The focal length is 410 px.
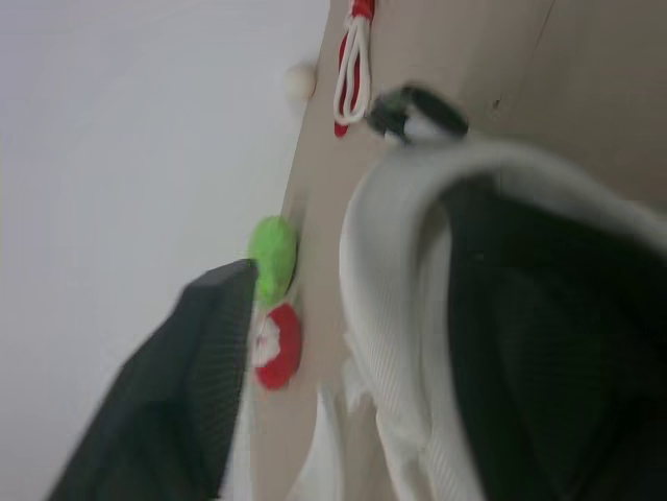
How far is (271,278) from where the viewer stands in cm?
43.2

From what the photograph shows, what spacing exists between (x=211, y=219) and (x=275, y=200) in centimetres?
9.7

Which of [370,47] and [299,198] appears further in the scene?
[299,198]

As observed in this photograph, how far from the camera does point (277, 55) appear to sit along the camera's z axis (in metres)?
0.537

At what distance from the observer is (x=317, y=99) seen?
514 mm

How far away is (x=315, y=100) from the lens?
525 millimetres

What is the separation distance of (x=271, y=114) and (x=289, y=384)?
0.355 metres

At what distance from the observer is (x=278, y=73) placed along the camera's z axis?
54.5 cm

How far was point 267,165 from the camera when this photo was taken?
58.4cm

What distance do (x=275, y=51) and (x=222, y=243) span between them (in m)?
0.276

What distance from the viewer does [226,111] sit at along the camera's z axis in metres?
0.547

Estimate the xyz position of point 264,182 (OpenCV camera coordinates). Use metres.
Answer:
(-0.102, -0.100, 0.591)

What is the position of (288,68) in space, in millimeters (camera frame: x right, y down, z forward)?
(-63, -244, 545)

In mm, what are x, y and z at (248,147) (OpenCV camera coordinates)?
(-120, -144, 570)

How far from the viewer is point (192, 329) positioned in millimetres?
67

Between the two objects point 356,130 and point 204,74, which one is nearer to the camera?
point 356,130

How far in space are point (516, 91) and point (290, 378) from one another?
33.7 cm

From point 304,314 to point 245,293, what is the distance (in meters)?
0.321

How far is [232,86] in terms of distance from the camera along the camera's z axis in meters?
0.538

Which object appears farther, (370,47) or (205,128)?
(205,128)

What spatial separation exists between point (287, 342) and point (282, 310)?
39mm
